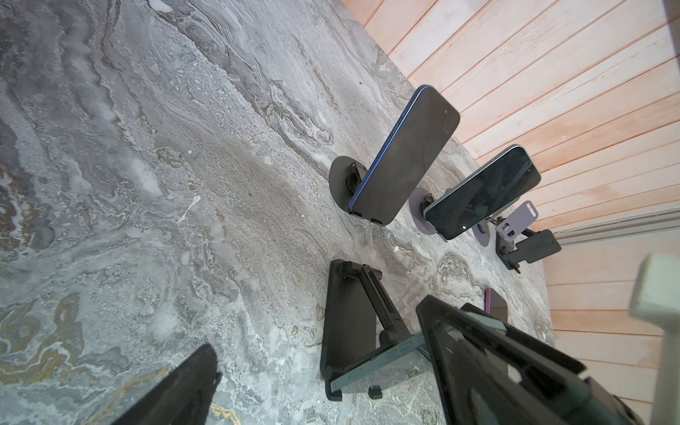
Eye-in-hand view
How far laterally do the gripper fingers have to travel to be aligned with the black stand @ (357, 298)? Answer in inches. Tell me briefly.
Answer:
Something like 1.1 inches right.
How far laterally do the gripper fingers have to travel to be aligned with the phone @ (428, 121)? Answer in inches. Tell me briefly.
Answer:
Something like 3.9 inches right.
If the end effector travels 10 inches straight along where it's pointed, does it stop short of the black stand @ (357, 298)? Reply YES or NO.
Answer:
NO
In the tool frame, what's the up/down move from the current aim to the phone @ (428, 121)? Answer in inches. Tell me briefly.
Answer:
Should be 2.3 inches up.
